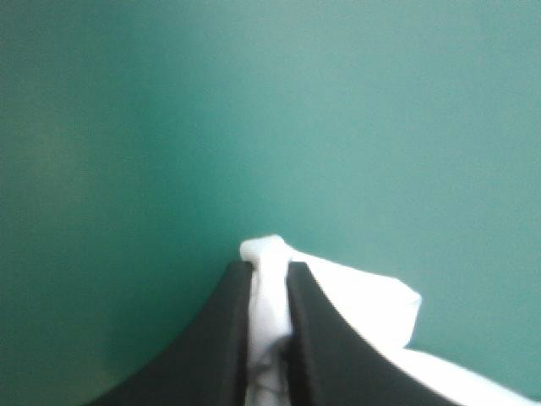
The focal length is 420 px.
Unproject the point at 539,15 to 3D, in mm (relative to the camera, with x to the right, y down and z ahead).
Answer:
(99, -60, 153)

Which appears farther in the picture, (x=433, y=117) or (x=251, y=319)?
(x=433, y=117)

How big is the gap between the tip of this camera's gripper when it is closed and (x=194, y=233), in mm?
39

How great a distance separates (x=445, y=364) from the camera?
13.4cm

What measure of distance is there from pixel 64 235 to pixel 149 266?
0.033 meters

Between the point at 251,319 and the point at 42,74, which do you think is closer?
the point at 251,319

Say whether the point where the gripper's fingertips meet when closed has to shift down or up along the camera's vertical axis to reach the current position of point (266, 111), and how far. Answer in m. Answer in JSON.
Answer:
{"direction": "up", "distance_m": 0.057}

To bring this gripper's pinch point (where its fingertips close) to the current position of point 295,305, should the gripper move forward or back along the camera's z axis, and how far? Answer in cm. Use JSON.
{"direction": "back", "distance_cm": 2.8}

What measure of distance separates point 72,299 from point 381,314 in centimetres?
10.4

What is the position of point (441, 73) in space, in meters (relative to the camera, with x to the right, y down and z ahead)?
(0.063, -0.039, 0.151)

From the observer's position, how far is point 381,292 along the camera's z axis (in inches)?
5.35

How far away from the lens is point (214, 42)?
157mm

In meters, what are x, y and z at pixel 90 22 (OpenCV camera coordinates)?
(-0.067, -0.061, 0.160)

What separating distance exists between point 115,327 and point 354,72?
0.122 m

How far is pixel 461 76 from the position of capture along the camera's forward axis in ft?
0.494

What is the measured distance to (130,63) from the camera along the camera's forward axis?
157mm

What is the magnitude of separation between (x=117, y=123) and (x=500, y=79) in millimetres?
138

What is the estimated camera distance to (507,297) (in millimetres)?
137

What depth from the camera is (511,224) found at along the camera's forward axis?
0.141 metres

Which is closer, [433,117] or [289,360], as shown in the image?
[289,360]

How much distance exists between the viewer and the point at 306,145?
14.9cm

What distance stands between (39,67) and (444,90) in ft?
0.491

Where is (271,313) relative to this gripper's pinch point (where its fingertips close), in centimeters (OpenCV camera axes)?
(0.0, 0.1, -1.7)

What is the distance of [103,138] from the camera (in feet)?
0.505
